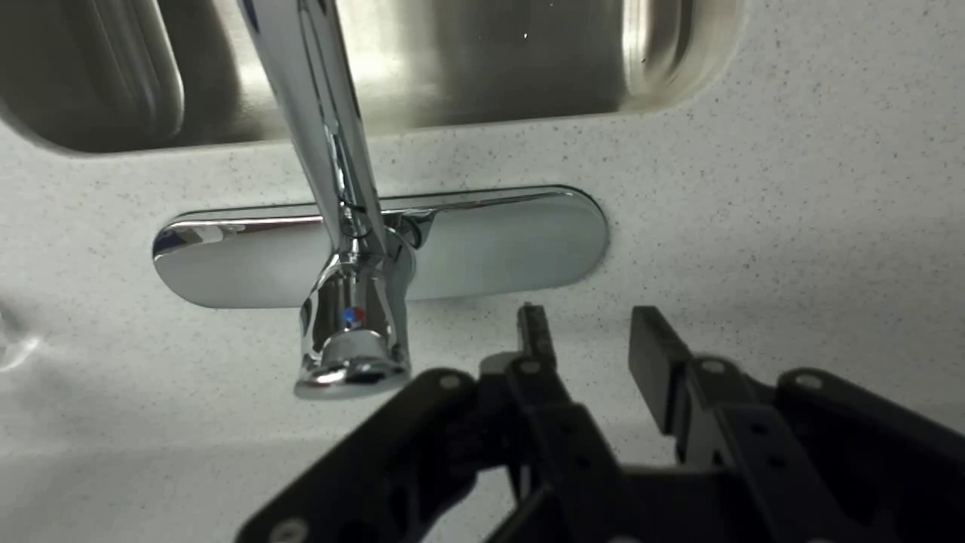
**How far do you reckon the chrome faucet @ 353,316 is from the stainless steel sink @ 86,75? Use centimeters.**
30.0

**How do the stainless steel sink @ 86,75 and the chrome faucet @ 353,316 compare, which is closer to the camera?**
chrome faucet

